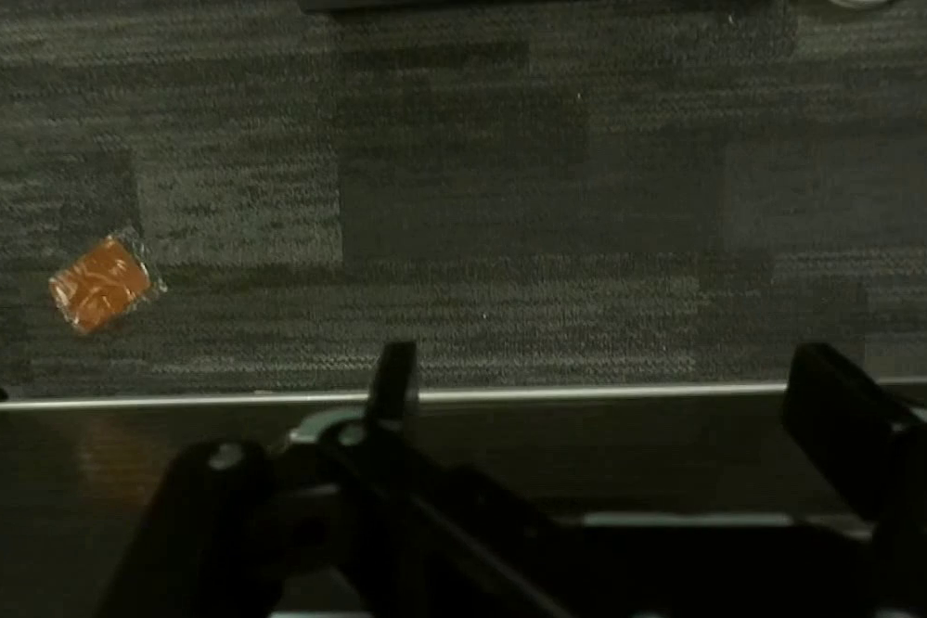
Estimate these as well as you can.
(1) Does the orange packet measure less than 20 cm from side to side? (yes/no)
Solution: Yes
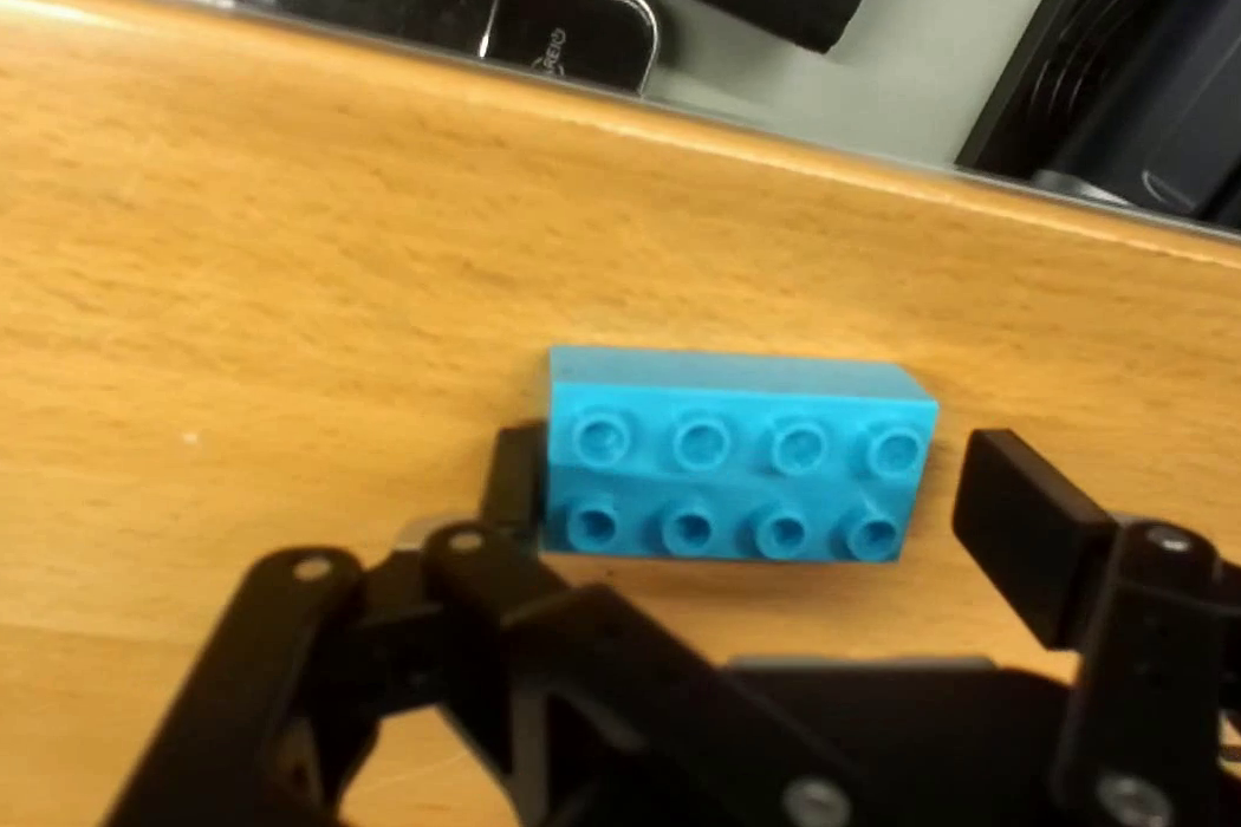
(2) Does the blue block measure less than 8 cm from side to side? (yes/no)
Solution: Yes
